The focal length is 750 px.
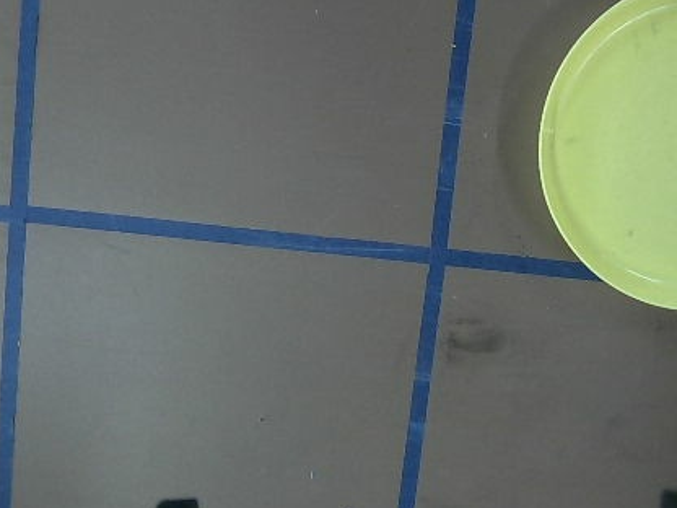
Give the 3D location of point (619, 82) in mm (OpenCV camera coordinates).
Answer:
(158, -97, 414)

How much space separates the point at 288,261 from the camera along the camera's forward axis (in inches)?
17.33

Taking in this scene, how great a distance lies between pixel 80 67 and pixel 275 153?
0.392ft

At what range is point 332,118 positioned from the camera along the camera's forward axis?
1.399 feet

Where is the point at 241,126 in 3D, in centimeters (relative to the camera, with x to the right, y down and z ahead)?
(-5.5, -7.3, 42.9)

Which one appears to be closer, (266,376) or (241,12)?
(241,12)

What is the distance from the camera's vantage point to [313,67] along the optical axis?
0.42 metres

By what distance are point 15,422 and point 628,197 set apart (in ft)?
1.26

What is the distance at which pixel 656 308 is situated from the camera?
1.431 ft

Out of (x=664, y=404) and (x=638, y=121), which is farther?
(x=664, y=404)

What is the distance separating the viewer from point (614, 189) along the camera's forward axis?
423 millimetres

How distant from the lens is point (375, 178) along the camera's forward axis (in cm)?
43.1

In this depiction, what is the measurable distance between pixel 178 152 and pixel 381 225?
0.406ft

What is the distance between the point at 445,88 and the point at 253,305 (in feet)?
0.55

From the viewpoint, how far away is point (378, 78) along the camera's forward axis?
0.42 m

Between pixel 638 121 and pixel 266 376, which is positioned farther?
pixel 266 376

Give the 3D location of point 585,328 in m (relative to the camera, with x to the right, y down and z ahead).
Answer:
(0.145, 0.044, 0.440)

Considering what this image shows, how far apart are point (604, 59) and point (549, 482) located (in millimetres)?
252

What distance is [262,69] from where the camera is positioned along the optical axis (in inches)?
16.68

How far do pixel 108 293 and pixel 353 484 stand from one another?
18.5 cm

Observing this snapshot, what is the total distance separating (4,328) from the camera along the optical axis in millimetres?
453
